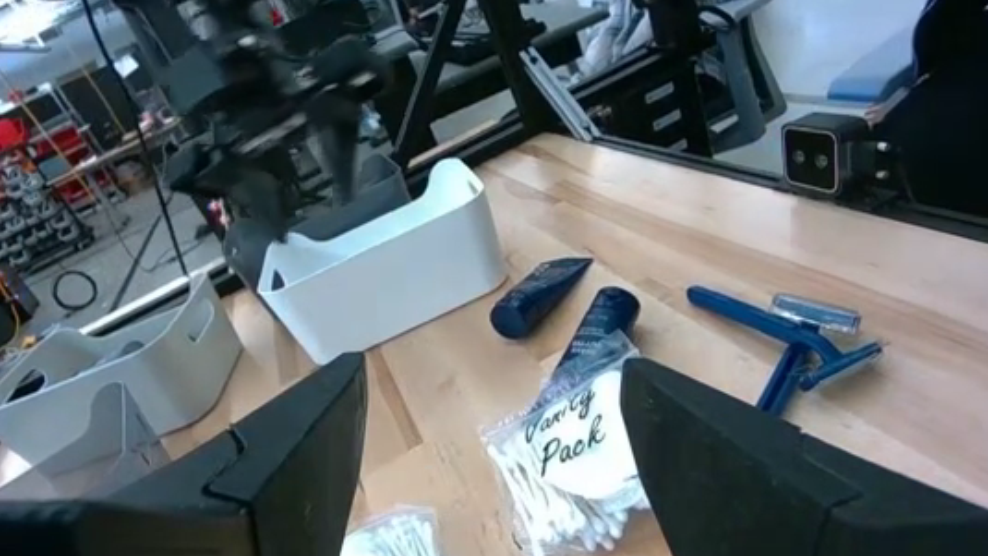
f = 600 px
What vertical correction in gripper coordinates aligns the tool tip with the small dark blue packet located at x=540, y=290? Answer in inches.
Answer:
3.6 in down
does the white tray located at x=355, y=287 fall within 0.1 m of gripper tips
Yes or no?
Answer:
no
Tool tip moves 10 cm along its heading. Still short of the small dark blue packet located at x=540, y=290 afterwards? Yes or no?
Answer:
yes
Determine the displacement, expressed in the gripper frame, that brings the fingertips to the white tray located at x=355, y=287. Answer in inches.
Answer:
2.8 in left, 3.9 in down, 11.9 in forward
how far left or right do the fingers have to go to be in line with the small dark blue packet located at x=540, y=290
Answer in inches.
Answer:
2.2 in right
